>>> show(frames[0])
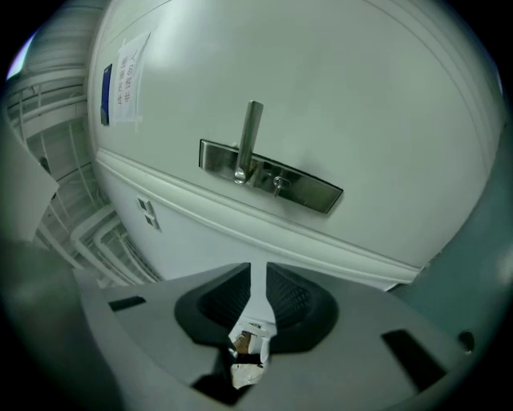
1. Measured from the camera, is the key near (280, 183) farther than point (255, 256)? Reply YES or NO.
NO
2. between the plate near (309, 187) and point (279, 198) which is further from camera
Farther: point (279, 198)
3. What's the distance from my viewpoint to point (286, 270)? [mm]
Somewhere near 87mm.
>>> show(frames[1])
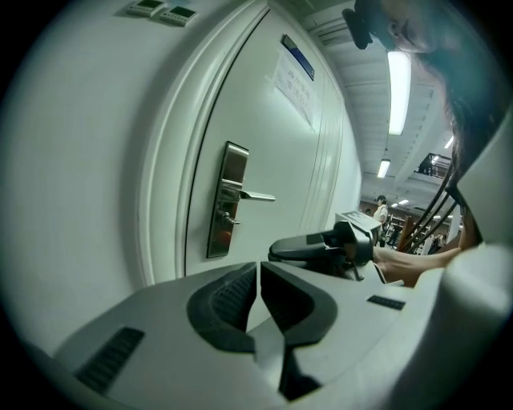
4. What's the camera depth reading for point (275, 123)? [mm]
Depth: 368mm.
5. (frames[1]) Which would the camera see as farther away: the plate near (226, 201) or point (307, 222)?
Point (307, 222) is farther.
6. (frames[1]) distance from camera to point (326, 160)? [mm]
Close to 716mm.
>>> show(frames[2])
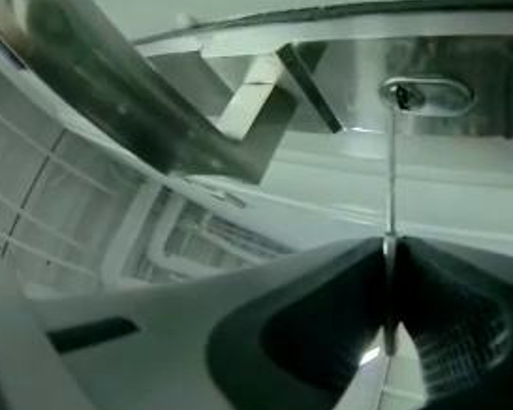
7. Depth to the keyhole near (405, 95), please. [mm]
I'd say 100mm.
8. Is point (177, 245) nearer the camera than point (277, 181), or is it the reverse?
Point (277, 181) is the nearer one.
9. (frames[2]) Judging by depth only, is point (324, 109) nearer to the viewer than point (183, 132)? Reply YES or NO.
NO
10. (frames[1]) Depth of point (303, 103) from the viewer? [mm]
443mm.
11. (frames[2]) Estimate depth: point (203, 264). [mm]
Estimated at 1692mm.
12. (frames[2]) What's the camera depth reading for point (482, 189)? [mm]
Maybe 161mm.
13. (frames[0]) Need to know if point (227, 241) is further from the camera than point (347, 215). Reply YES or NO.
YES
